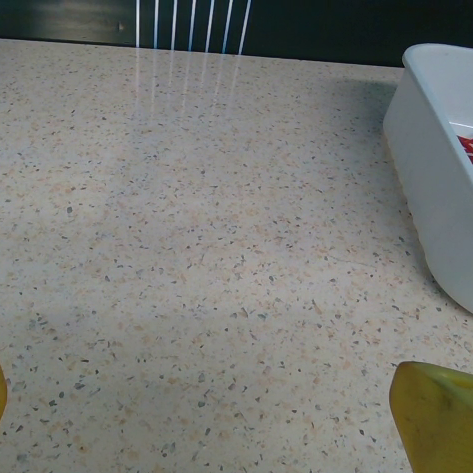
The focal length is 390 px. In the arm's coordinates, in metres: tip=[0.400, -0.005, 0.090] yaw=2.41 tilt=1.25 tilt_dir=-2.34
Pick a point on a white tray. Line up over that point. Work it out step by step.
White tray: pixel (454, 89)
Where the gripper would land: (172, 469)
Gap right in the image ≈ 0.227 m
Gap up in the image ≈ 0.288 m
Image right, in the arm's axes = (cos(yaw), sin(yaw)) = (cos(2.41), sin(2.41)) = (-0.744, 0.668)
Image up, in the arm's axes = (-sin(yaw), cos(yaw)) = (-0.668, -0.744)
Move = gap right × image right + gap up × image up = 0.227 × (-0.744, 0.668) + 0.288 × (-0.668, -0.744) = (-0.361, -0.063) m
Target = tip + move = (0.400, -0.005) + (-0.361, -0.063) = (0.039, -0.068) m
Length of the move = √((-0.361)² + (-0.063)²) = 0.366 m
Lined up before the move (within 0.02 m)? 0.366 ≥ 0.02, so no
